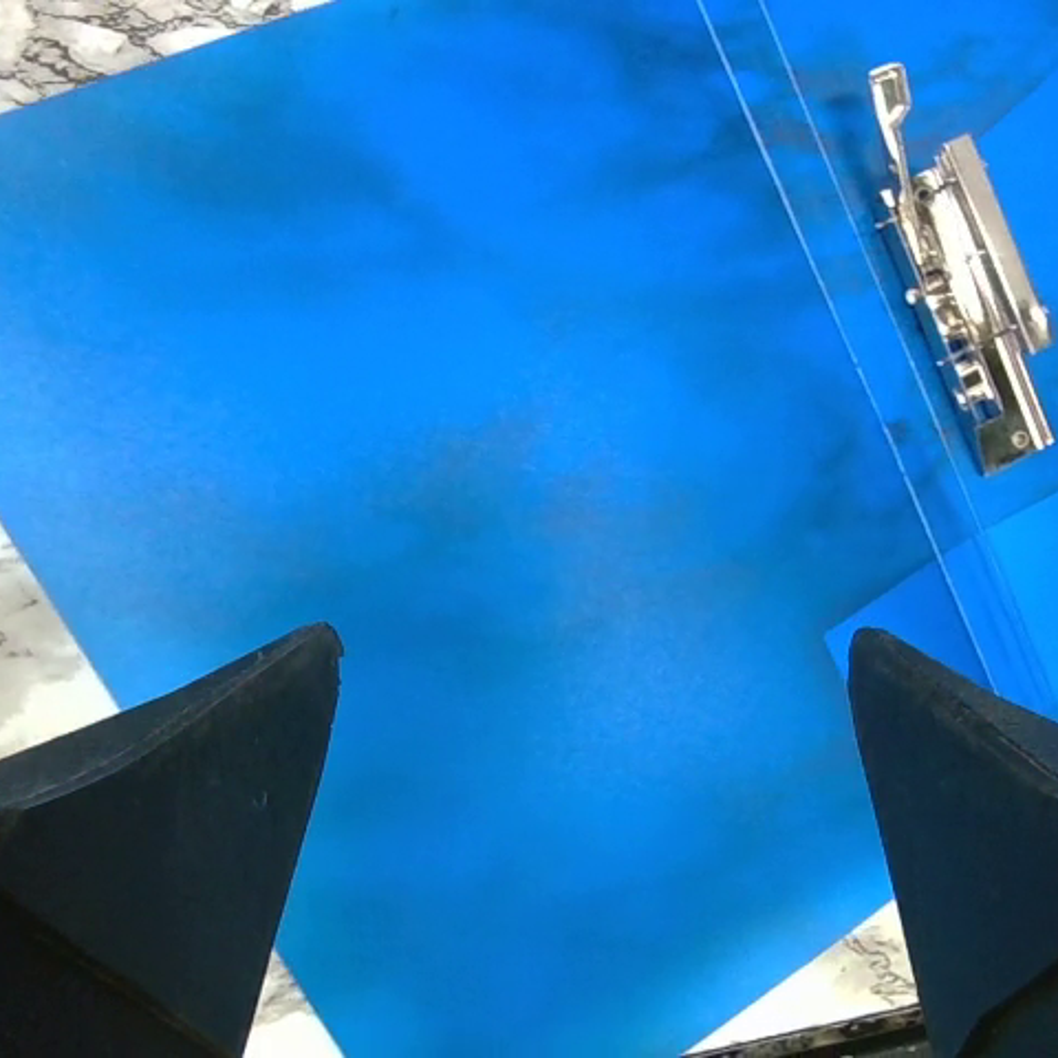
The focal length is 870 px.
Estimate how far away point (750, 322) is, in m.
0.27
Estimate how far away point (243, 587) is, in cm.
25.6
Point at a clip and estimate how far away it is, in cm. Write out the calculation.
Location: (988, 320)
Endpoints: (877, 68), (1038, 450)
Size in pixels = √((1038 - 877)² + (450 - 68)²) = 415 px
Physical size ≈ 13.3 cm
Distance = focal length · physical size / size in pixels = 870 · 13.3 / 415 = 27.9 cm
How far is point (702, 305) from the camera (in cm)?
27.1
